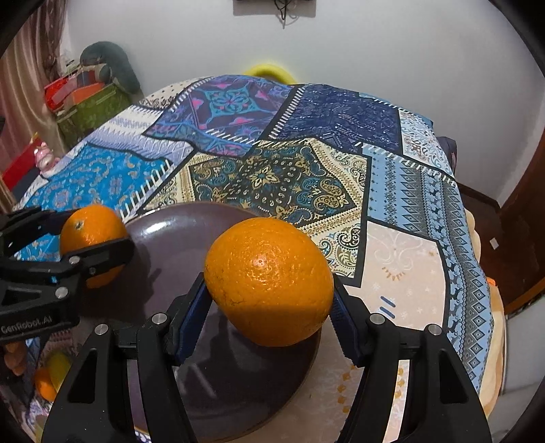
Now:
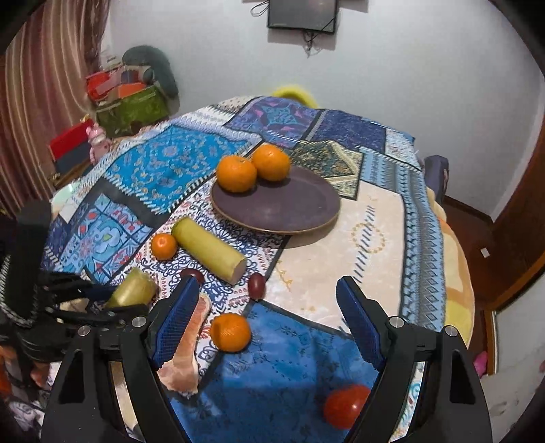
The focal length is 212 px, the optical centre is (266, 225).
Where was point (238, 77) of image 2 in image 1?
[203, 60]
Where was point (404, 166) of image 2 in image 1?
[433, 174]
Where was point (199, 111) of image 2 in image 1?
[120, 116]
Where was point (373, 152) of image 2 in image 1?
[384, 153]
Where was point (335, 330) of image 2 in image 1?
out of view
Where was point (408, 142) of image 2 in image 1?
[430, 131]
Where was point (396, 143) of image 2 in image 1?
[416, 134]
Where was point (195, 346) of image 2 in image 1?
out of view
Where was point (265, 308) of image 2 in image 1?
out of view
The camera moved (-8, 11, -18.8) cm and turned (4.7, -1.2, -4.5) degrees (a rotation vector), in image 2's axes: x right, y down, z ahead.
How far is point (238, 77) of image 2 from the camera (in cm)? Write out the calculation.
In image 1: (203, 60)
Lens distortion: too large to triangulate
Depth ~ 115.6 cm
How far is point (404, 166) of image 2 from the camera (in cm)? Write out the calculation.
In image 1: (433, 174)
Lens distortion: too large to triangulate
Depth ~ 42.3 cm
